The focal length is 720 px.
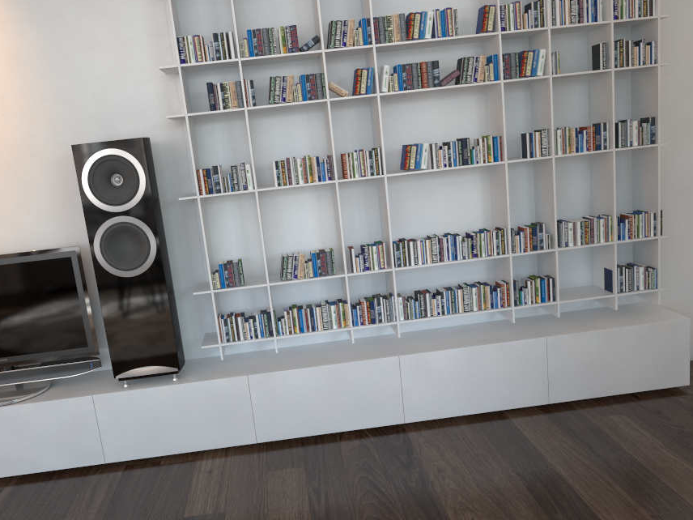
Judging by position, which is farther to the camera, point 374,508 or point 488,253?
point 488,253

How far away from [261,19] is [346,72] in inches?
16.3

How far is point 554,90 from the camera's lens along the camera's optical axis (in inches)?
129

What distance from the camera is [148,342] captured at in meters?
2.91

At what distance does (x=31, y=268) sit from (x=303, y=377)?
1218 millimetres

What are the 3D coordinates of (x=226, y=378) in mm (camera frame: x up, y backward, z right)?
(-493, -2942, -501)

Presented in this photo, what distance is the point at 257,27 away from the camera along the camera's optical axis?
3.09m

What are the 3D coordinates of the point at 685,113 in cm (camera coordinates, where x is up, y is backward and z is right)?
(66, -336, 154)

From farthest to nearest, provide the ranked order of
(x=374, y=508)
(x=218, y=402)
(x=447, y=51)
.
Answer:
(x=447, y=51)
(x=218, y=402)
(x=374, y=508)

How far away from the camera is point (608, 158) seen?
10.4 ft

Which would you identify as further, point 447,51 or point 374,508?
point 447,51

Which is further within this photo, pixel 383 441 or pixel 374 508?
pixel 383 441

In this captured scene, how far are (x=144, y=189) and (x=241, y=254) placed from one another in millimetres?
578

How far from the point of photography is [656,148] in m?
3.14

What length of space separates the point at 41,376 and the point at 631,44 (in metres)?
2.85

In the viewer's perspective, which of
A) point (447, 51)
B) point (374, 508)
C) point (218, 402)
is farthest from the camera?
point (447, 51)

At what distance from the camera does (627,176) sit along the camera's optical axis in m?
3.37

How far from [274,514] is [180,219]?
4.54ft

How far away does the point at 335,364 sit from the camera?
2985mm

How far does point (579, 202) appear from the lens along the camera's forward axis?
336 centimetres

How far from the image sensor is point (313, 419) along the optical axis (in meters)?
3.01

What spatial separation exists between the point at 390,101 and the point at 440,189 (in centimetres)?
45

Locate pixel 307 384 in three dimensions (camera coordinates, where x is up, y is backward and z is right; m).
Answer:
(-0.52, -2.98, -0.17)
